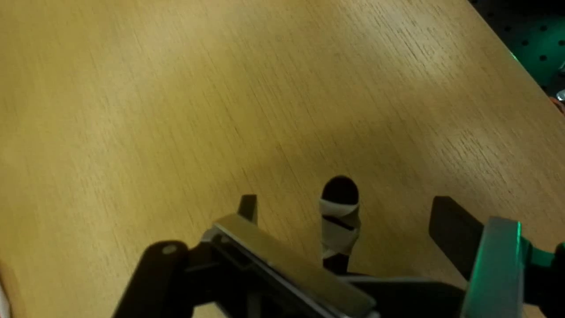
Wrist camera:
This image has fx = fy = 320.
### Distance, pixel (271,61) to pixel (481,137) (inches)? Number only.
6.8

### Distance, pixel (436,172) to pixel (475,58) (inches)? Number only.
3.6

### Distance, pixel (269,109) to pixel (216,50) (inches)? Number only.
3.0

